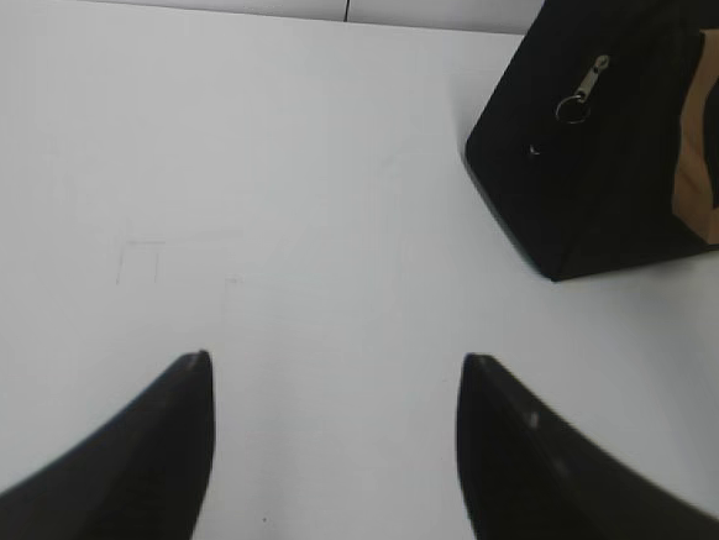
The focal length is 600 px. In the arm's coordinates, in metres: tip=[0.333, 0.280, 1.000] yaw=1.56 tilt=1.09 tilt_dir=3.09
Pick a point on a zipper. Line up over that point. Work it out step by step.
Zipper: at (583, 92)
Where the gripper would land: below the picture
Offset right in the picture ≈ 0.168 m
Offset up in the picture ≈ 0.276 m
Picture right, in the arm's axes = (cos(yaw), sin(yaw)) = (cos(1.56), sin(1.56)) = (0.011, 1.000)
Picture up, in the arm's axes = (-sin(yaw), cos(yaw)) = (-1.000, 0.011)
Move = offset right × picture right + offset up × picture up = 0.168 × (0.011, 1.000) + 0.276 × (-1.000, 0.011) = (-0.274, 0.171) m
Target = tip + move = (0.333, 0.280) + (-0.274, 0.171) = (0.059, 0.451) m
Length of the move = √((-0.274)² + 0.171²) = 0.323 m
Lined up already (within 0.02 m)? 0.323 ≥ 0.02, so no
